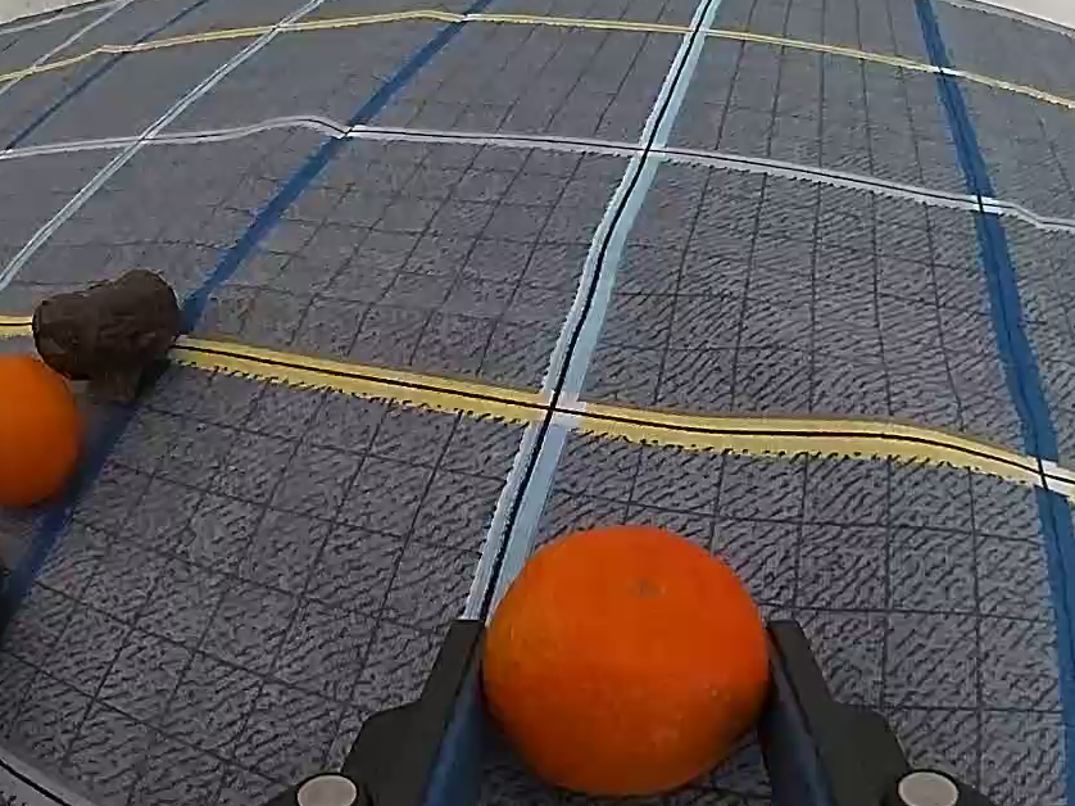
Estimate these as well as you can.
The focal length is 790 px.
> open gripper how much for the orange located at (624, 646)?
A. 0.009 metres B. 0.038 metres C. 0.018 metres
B
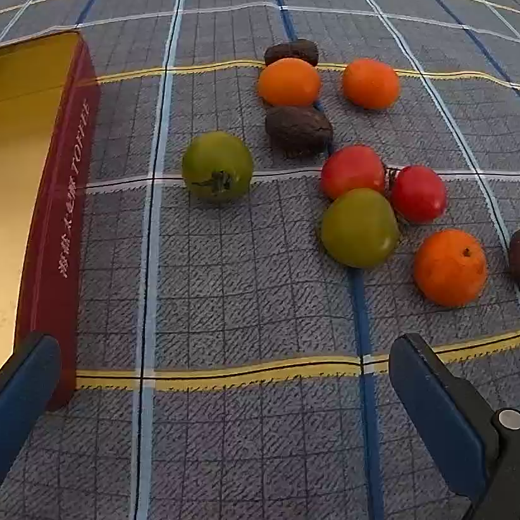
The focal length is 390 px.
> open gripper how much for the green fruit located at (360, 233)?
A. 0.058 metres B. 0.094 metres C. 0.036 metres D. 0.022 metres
C
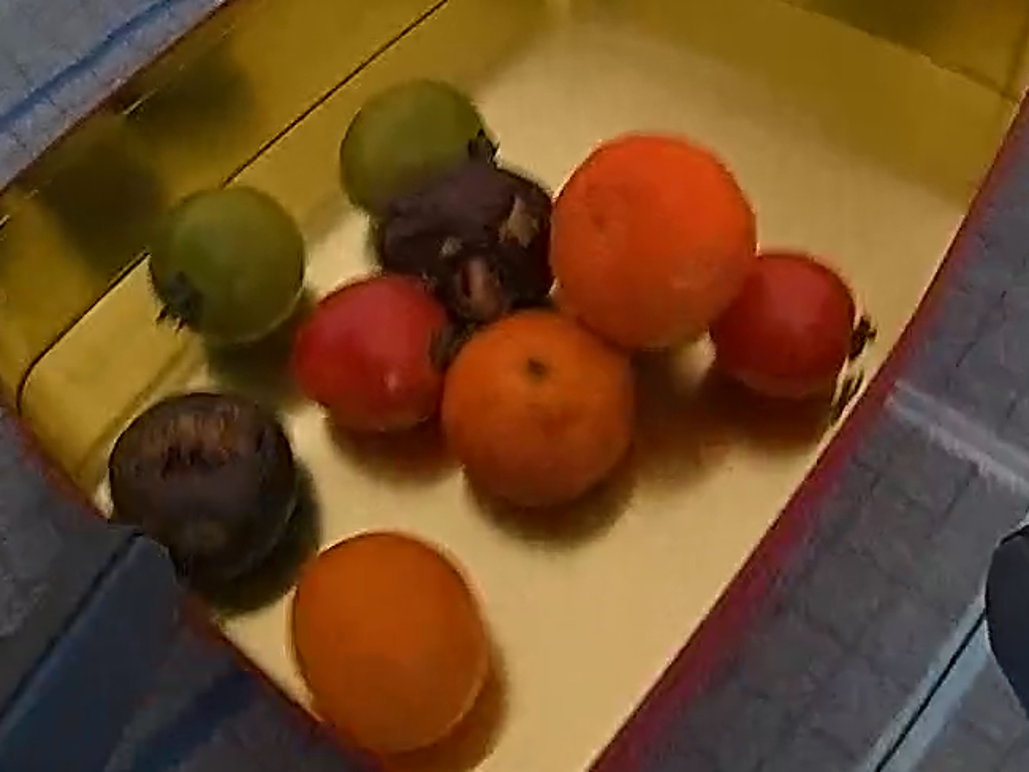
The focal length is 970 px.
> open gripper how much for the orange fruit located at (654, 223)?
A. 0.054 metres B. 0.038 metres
B
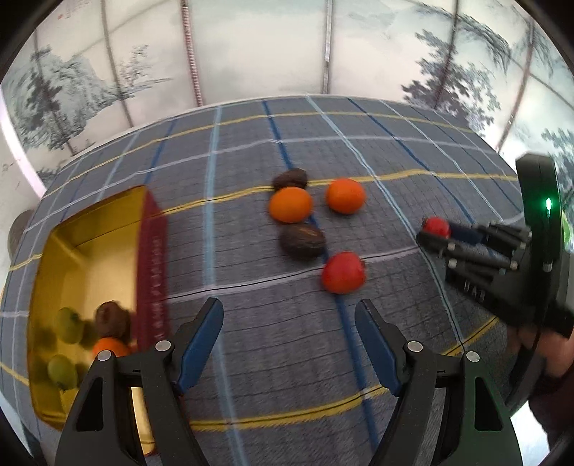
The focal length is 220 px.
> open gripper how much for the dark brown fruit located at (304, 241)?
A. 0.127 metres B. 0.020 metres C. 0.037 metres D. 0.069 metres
C
